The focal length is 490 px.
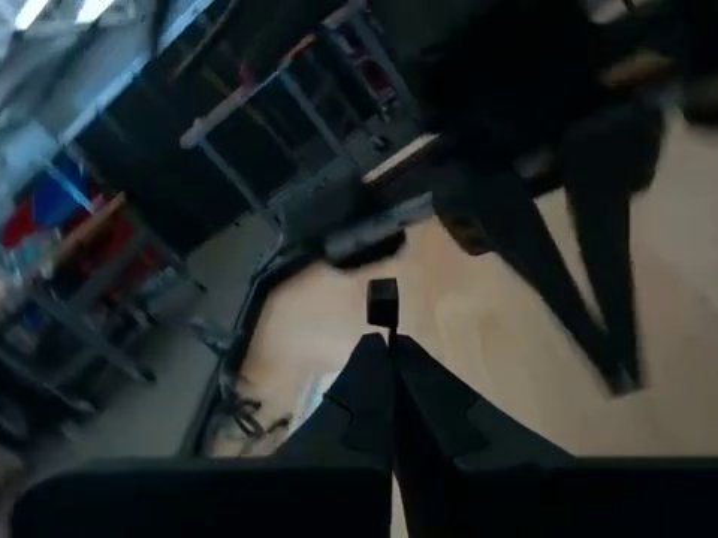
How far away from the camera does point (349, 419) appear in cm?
6.7

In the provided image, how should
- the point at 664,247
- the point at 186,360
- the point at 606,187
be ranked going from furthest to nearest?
the point at 186,360
the point at 664,247
the point at 606,187

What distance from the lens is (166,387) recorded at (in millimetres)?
2774

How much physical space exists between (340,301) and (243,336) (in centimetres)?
11.9

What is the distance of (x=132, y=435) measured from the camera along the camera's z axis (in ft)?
8.402

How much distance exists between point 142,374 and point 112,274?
2.585 feet

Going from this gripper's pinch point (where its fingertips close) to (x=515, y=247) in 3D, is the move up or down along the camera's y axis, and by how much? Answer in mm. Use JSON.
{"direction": "up", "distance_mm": 27}

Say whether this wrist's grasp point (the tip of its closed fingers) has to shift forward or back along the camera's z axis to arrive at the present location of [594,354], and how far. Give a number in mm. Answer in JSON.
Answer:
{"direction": "forward", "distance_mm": 32}

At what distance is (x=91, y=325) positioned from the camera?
3.116 meters

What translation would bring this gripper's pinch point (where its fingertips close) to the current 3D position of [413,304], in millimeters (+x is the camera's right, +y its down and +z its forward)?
(32, 6, 250)

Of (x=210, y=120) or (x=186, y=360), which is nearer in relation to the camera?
(x=210, y=120)

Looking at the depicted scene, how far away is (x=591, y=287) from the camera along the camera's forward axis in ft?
0.469

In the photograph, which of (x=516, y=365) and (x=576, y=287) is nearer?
(x=576, y=287)

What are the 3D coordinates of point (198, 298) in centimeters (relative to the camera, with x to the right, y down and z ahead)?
(-125.3, 22.8, 375.1)

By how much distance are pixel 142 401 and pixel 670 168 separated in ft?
10.107

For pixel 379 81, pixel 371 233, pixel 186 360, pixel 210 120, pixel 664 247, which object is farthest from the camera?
pixel 379 81

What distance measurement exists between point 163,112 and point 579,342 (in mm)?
4010

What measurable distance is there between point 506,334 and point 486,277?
62 mm

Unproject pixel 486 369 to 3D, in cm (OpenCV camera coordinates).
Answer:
(6.9, 5.5, 26.3)

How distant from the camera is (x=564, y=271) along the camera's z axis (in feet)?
0.485

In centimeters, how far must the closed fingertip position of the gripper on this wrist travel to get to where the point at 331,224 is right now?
8.4

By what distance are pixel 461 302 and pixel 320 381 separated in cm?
11.7

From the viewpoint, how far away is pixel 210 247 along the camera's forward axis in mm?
4571

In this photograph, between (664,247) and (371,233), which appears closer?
(371,233)

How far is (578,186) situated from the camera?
145 mm

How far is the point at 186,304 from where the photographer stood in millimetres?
3853

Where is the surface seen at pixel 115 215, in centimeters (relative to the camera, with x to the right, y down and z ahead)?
(-182.0, -39.7, 358.6)
